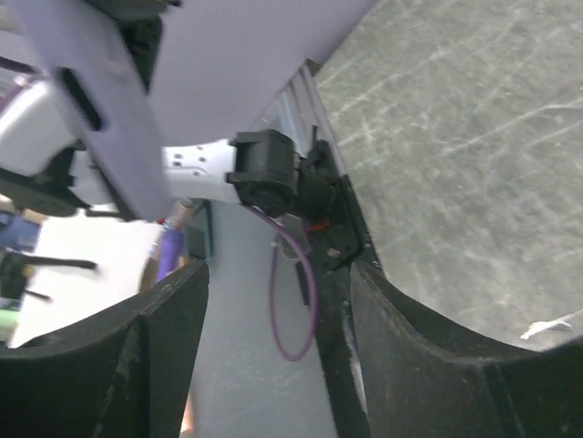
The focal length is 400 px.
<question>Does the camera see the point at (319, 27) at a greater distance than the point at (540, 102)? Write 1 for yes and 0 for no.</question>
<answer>1</answer>
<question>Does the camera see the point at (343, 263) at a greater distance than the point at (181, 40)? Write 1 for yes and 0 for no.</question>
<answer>0</answer>
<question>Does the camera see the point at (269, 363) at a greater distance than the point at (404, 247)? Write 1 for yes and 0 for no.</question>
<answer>1</answer>
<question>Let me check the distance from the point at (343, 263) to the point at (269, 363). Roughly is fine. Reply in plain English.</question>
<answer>roughly 18 centimetres</answer>
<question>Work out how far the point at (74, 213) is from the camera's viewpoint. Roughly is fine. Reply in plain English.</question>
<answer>Depth: 48 centimetres.</answer>
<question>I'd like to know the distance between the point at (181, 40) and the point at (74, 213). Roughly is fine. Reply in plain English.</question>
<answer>Close to 33 centimetres.</answer>
